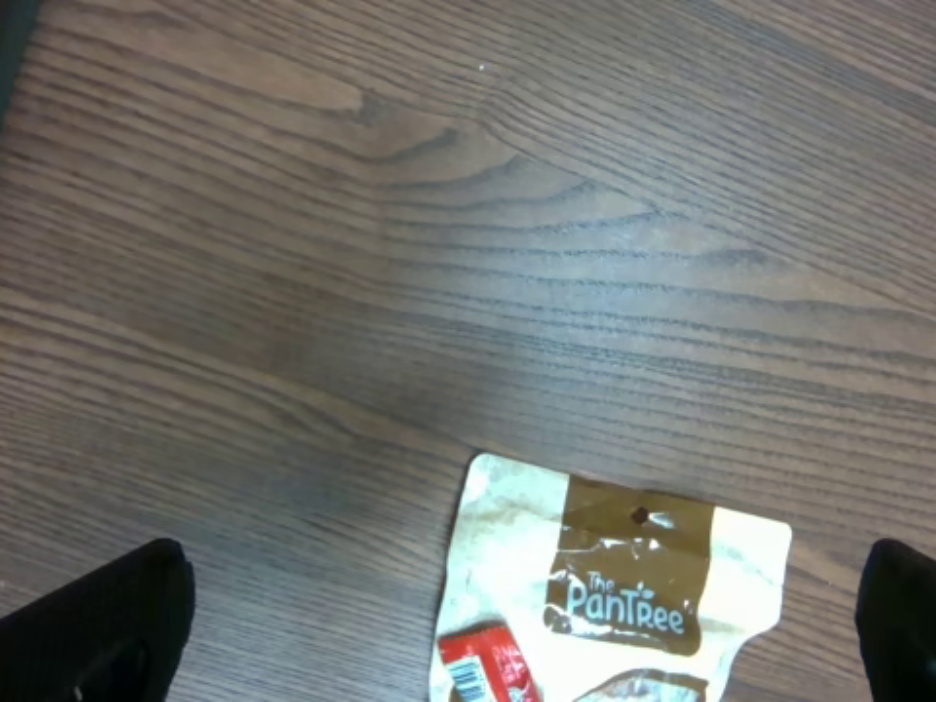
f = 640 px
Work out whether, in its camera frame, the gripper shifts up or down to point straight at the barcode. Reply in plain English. Nudge it down.
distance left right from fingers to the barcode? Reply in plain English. 2.0 centimetres left.
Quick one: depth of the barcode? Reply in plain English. I'd estimate 26.4 centimetres.
